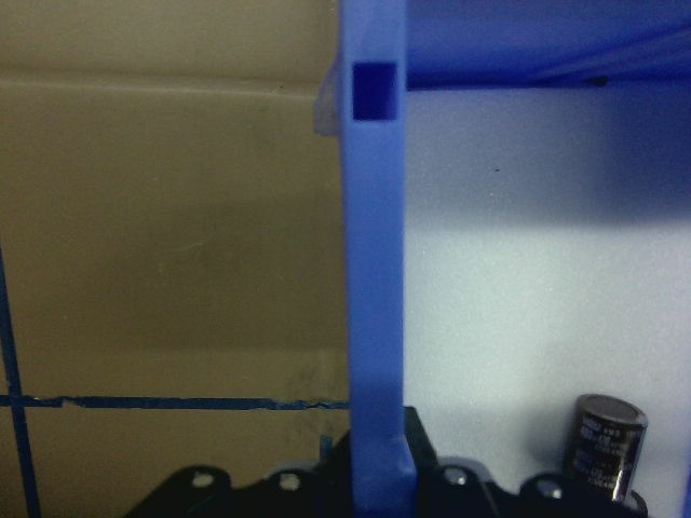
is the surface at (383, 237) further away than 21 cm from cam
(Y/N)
N

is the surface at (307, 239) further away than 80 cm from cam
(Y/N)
N

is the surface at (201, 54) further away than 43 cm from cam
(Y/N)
N

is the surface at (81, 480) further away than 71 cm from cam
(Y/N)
N

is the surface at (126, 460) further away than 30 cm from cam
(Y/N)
Y

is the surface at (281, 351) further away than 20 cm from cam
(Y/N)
Y

